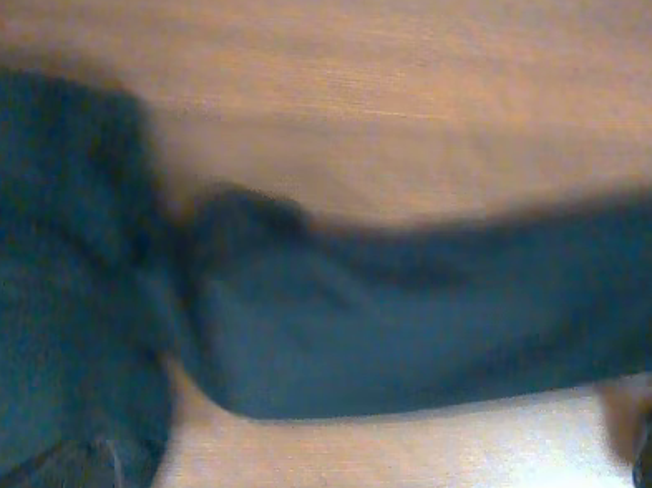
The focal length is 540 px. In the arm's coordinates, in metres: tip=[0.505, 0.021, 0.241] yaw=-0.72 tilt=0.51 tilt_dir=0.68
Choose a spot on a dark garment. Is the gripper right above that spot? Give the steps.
Dark garment: pixel (32, 283)
Where the gripper would land: (343, 333)
Offset right in the image ≈ -0.148 m
Offset up in the image ≈ 0.029 m
Image right, in the arm's axes = (cos(yaw), sin(yaw)) = (cos(-0.72), sin(-0.72)) = (0.752, -0.659)
Image up, in the arm's axes = (-sin(yaw), cos(yaw)) = (0.659, 0.752)
Move = offset right × image right + offset up × image up = -0.148 × (0.752, -0.659) + 0.029 × (0.659, 0.752) = (-0.092, 0.119) m
New position = tip + move = (0.505, 0.021) + (-0.092, 0.119) = (0.413, 0.140) m
Length of the move = √((-0.092)² + 0.119²) = 0.150 m
Lined up (within 0.02 m)? 0.150 ≥ 0.02, so no
